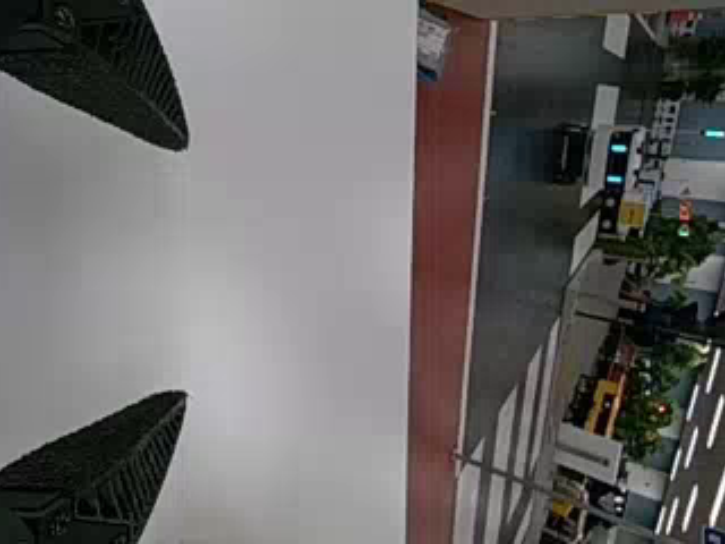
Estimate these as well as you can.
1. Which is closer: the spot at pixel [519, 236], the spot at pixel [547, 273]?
spot at pixel [519, 236]
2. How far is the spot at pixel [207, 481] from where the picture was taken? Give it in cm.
32
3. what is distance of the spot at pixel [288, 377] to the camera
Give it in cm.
37
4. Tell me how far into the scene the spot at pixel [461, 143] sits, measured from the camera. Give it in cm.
258
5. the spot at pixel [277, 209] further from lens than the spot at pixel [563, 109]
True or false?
False.
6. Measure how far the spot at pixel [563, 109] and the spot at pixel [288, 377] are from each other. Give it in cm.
456
